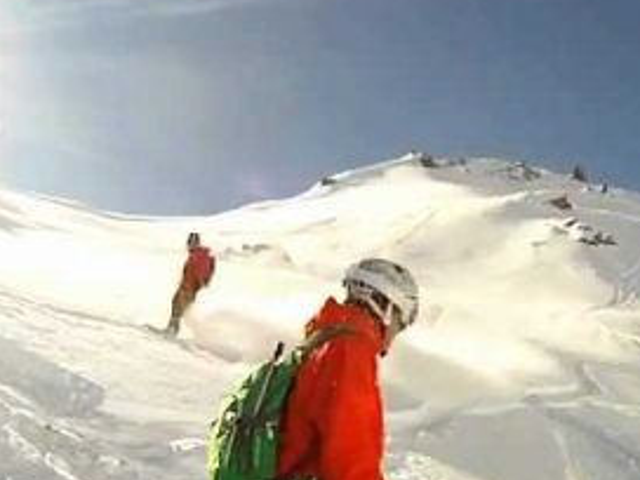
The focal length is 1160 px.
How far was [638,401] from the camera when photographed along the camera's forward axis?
1614 centimetres

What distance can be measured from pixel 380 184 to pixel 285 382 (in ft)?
230

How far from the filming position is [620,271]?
41.2m

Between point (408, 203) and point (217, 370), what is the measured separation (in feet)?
163

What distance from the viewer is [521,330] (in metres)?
26.0

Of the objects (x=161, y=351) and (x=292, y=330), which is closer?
(x=161, y=351)

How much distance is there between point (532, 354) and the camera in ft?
67.9

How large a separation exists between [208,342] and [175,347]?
303 cm

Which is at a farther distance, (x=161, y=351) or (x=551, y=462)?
(x=161, y=351)

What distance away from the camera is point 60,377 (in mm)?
10272

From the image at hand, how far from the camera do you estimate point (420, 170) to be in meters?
79.5

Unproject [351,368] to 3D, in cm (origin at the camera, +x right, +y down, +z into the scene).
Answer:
(13, 49, 448)

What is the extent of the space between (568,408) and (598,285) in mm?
25174

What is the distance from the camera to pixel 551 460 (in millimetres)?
10418

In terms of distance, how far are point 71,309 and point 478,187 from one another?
184 ft

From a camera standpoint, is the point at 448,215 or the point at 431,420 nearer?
the point at 431,420

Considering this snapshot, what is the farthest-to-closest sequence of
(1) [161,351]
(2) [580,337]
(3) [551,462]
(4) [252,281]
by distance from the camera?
1. (4) [252,281]
2. (2) [580,337]
3. (1) [161,351]
4. (3) [551,462]

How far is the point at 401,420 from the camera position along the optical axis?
37.7 ft

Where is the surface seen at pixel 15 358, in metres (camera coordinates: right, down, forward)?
(-2.66, 1.07, 10.97)

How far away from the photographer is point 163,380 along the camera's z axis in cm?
1143

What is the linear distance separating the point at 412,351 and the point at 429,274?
25586 mm

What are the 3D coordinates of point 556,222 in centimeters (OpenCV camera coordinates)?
(986, -75, 4792)

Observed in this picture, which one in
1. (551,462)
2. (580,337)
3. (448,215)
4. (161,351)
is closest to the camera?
(551,462)
